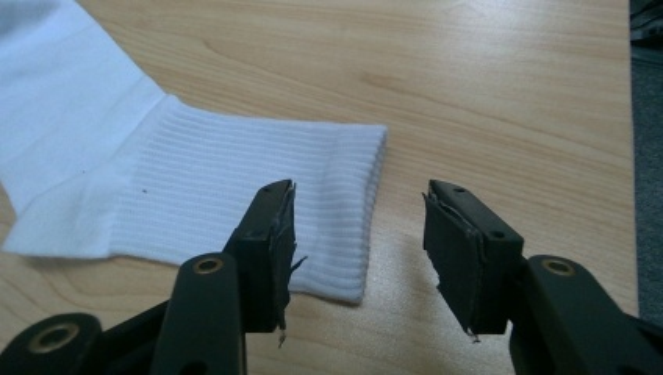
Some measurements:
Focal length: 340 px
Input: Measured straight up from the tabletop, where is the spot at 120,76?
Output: 0.0 cm
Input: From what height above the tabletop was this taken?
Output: 13.0 cm
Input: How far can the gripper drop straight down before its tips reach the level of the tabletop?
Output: 2.5 cm
